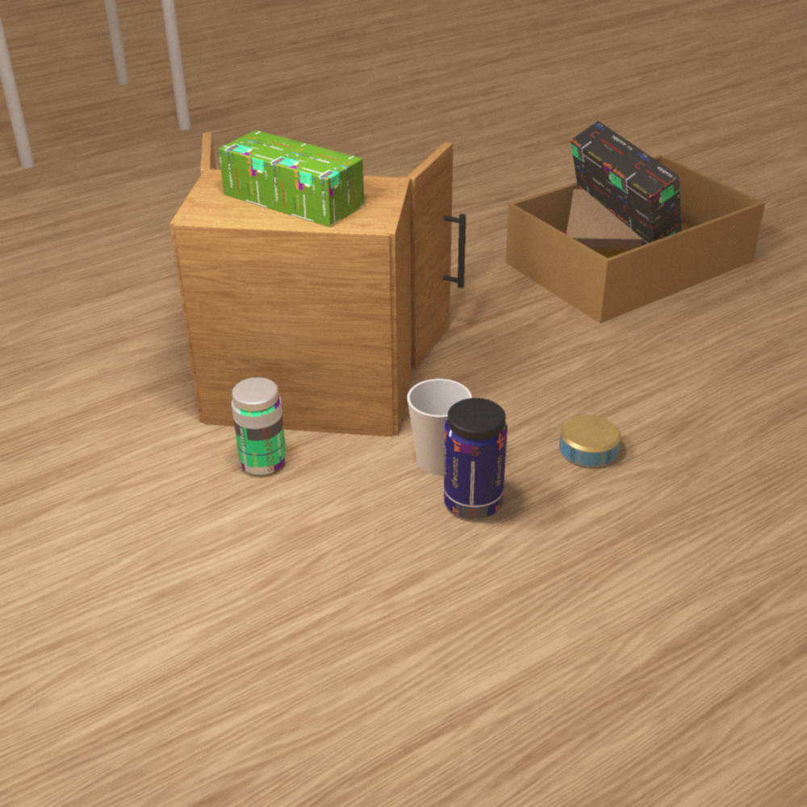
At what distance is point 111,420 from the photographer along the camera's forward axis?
1.598 m

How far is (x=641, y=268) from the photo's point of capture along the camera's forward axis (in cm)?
179.4

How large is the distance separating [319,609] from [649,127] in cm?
165.9

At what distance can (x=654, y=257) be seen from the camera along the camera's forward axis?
5.906 ft

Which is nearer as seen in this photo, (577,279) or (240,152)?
(240,152)

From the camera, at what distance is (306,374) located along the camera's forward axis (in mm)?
1512

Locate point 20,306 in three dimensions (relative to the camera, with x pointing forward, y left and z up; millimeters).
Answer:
(1871, 676, 172)

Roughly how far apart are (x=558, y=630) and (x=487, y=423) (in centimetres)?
26.9

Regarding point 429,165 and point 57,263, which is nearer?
point 429,165

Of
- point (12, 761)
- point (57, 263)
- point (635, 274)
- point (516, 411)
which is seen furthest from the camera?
point (57, 263)

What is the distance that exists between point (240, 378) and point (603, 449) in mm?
526

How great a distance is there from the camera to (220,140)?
8.085ft

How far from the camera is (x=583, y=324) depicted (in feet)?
5.925

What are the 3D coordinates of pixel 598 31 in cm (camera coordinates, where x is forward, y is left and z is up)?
(309.9, -57.0, 108.8)

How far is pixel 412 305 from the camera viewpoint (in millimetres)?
1630

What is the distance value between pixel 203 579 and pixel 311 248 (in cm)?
44.6

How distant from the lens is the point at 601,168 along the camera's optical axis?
5.945ft

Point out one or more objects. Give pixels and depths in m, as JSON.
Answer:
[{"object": "box", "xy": [628, 182], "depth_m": 1.764}, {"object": "jar", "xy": [474, 457], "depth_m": 1.345}]
